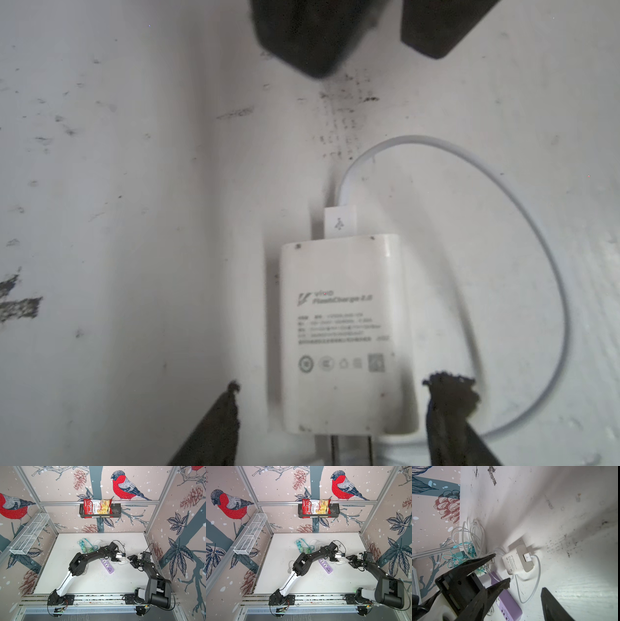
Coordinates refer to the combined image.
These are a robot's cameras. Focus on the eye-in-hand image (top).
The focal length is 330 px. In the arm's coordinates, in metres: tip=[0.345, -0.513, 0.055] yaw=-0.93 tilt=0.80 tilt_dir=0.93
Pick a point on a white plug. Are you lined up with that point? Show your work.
White plug: pixel (340, 331)
Going straight down, the gripper lands at: (337, 398)
Offset right in the image ≈ 0.002 m
Offset up in the image ≈ 0.019 m
Image right, in the arm's axes = (cos(yaw), sin(yaw)) = (cos(-0.93), sin(-0.93)) = (0.598, -0.802)
Image up, in the arm's axes = (-sin(yaw), cos(yaw)) = (0.802, 0.598)
Move = offset right * image right + offset up * image up = 0.002 * (0.598, -0.802) + 0.019 * (0.802, 0.598) = (0.016, 0.010) m
Goal = tip + move = (0.345, -0.513) + (0.016, 0.010) = (0.361, -0.503) m
Length of the move = sqrt(0.016^2 + 0.010^2) = 0.019 m
Lined up (within 0.02 m)? 0.019 < 0.02, so yes
